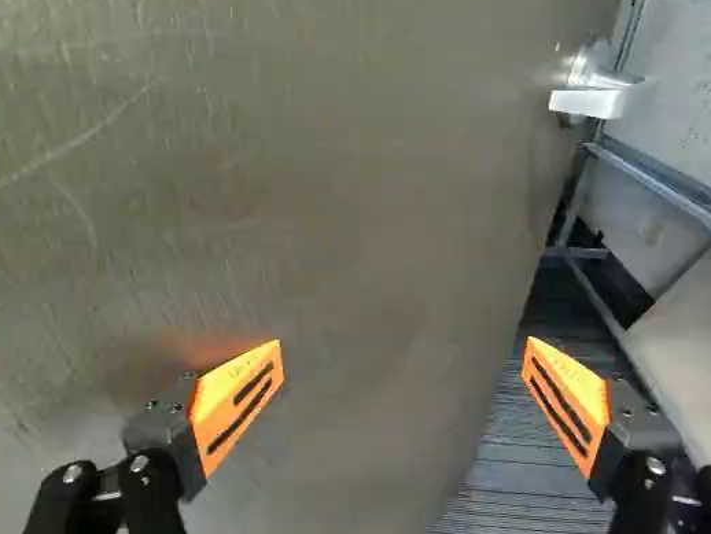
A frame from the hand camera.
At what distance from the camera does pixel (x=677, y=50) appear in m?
Somewhere near 0.934 m.

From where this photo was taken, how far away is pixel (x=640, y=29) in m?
I'd estimate 1.117 m.

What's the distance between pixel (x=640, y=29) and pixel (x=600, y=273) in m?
~1.103 m

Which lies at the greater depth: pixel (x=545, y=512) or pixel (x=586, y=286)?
Probably pixel (x=586, y=286).

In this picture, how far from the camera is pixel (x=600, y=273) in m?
I'd say 1.627 m.

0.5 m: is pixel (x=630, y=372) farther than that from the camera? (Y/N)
Y

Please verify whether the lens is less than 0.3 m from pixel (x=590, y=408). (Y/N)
Y

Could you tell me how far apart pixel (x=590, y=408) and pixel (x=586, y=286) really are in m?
About 1.661 m apart.

